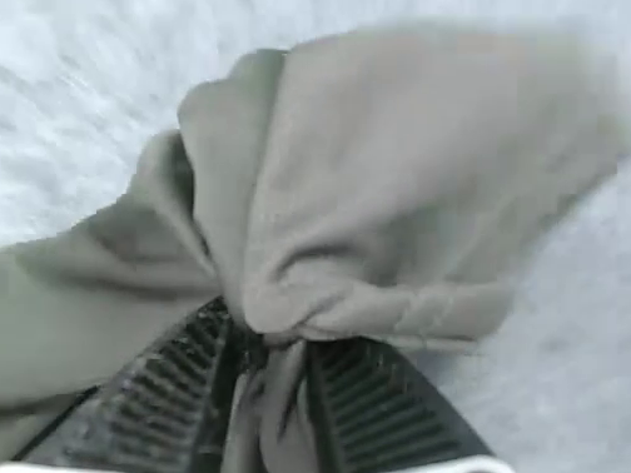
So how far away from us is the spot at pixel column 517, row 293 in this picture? The camera is 17.9 centimeters from the spot at pixel column 517, row 293.
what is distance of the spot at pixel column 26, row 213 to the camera Approximately 18.0 centimeters.
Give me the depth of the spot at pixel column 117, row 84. I'd estimate 17.3 centimeters.
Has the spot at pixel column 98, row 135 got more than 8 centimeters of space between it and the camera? yes
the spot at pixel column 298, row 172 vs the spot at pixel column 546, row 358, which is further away The farther one is the spot at pixel column 546, row 358.
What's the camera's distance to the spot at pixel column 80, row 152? I'd say 17.7 centimeters.
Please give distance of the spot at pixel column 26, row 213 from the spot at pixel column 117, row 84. approx 5.0 centimeters
